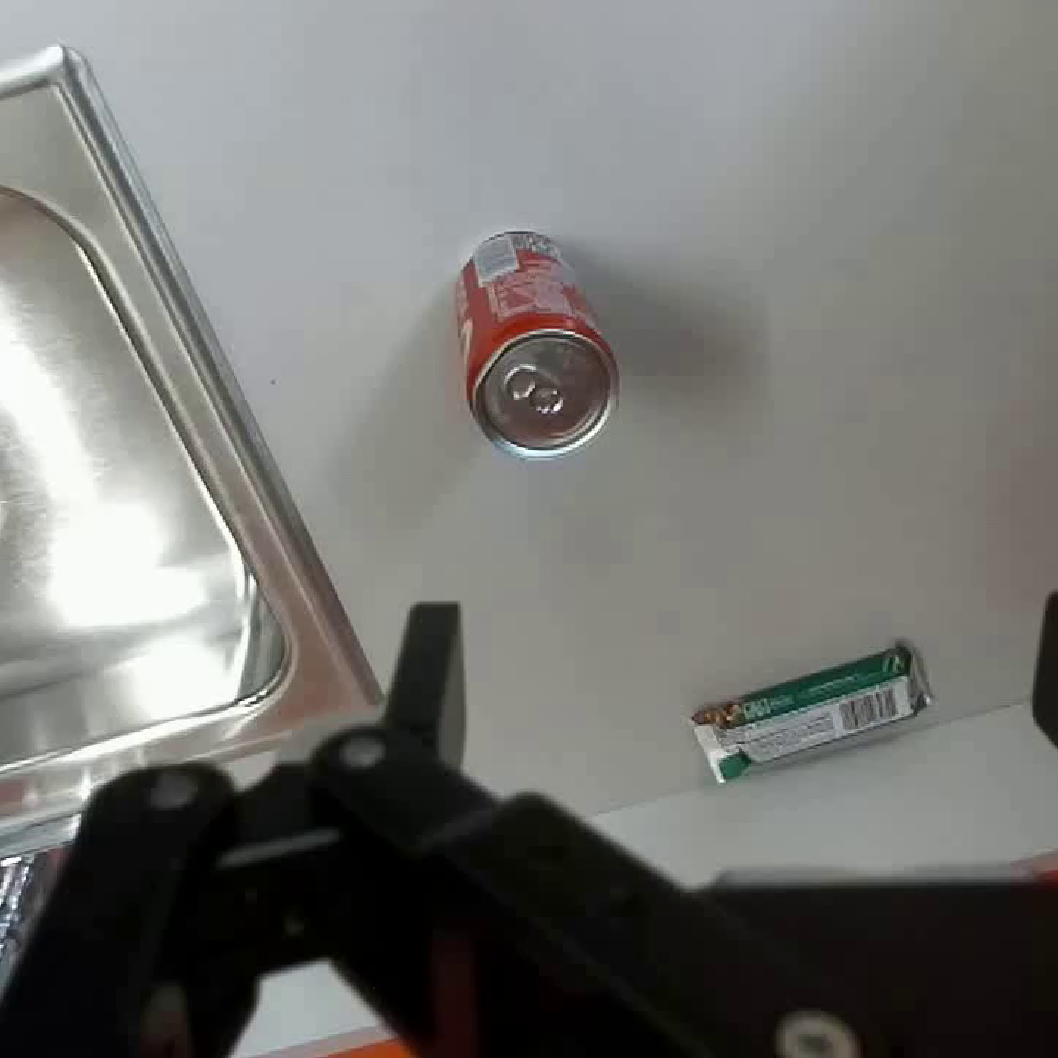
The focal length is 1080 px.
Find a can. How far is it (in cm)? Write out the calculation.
Location: (535, 350)
Endpoints: (465, 369), (596, 320)
Span in the image = sqrt((596 - 465)**2 + (369 - 320)**2) = 140 px
Real span ~ 5.0 cm
Depth = focal length * real span / span in the image = 1080 * 5.0 / 140 = 38.6 cm
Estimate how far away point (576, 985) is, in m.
0.081
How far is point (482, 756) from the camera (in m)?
0.648
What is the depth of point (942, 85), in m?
0.452
